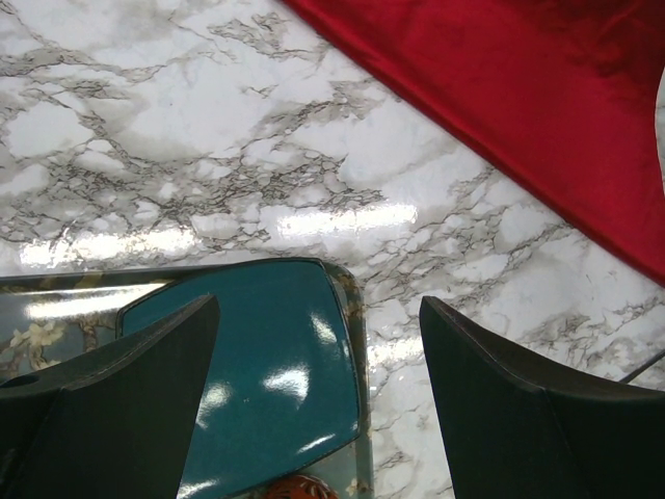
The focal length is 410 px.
Prompt: From where the camera sits, does the point at [396, 446] lie nearer than the point at [229, 443]? Reply YES or NO.
Response: NO

Prompt: From where the camera sits, does the point at [520, 408] lie nearer than the point at [197, 256]? Reply YES or NO.
Response: YES

Prompt: From where the camera sits, does the point at [596, 356] lie nearer than the point at [95, 127]? Reply YES or NO.
Response: NO

